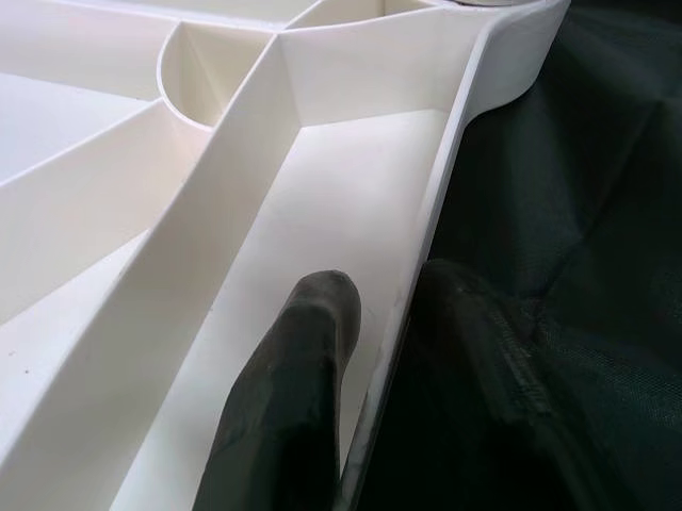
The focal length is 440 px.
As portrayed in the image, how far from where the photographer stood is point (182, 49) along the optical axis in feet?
0.519

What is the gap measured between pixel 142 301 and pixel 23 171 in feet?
0.205

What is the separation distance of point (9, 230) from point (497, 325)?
14.2cm

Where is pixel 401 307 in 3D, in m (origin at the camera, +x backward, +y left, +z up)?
(-0.082, -0.011, -0.010)

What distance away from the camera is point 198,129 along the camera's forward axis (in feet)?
0.458

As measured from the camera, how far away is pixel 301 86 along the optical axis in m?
0.165

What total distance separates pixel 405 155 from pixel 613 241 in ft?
0.246

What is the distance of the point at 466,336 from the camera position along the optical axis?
0.221 ft

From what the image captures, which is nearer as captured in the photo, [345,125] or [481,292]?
[481,292]

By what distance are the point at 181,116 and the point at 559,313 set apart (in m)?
0.135

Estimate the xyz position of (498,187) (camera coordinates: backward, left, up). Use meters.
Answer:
(-0.157, -0.056, 0.024)

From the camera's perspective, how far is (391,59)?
6.04 inches

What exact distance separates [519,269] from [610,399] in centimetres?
4.4

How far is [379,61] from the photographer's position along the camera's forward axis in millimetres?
155

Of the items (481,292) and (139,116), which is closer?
(481,292)

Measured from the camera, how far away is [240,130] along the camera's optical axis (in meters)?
0.139

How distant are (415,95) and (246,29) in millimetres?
65

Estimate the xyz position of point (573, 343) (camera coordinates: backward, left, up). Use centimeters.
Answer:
(-12.2, -6.5, -2.5)

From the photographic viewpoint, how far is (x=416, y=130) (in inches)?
6.41

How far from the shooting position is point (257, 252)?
5.80 inches
